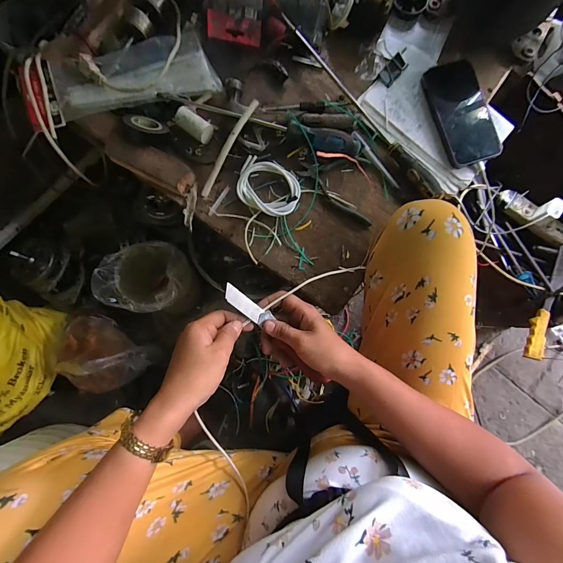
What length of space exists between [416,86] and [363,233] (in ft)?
0.82

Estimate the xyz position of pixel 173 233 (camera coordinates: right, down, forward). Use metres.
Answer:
(-0.262, -0.115, 0.771)

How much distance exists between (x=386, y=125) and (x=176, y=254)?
0.44 meters

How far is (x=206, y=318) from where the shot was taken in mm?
348

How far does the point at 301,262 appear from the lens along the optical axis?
0.47m

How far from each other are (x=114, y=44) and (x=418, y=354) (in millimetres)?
640

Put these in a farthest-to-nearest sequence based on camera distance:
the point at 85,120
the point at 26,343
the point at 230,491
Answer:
the point at 26,343 → the point at 85,120 → the point at 230,491

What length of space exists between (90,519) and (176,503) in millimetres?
132

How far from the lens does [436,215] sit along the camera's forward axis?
1.231ft

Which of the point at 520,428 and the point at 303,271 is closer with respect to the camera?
the point at 303,271

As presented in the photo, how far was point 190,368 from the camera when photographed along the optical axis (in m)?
0.31

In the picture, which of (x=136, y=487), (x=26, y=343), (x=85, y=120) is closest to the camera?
(x=136, y=487)

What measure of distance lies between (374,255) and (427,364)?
6.36 inches

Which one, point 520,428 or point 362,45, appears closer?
point 362,45

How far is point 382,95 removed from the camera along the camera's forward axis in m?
0.50

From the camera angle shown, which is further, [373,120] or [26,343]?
[26,343]

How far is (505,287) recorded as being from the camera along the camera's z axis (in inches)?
28.63

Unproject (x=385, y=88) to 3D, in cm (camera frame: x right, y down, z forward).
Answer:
(16.6, -30.5, 49.7)

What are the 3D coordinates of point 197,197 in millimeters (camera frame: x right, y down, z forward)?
(-127, -128, 484)

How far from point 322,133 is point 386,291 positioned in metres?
0.25

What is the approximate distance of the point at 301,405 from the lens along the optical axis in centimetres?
74.6

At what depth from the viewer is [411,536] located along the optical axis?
0.21 meters

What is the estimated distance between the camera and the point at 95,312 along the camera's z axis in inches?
30.25
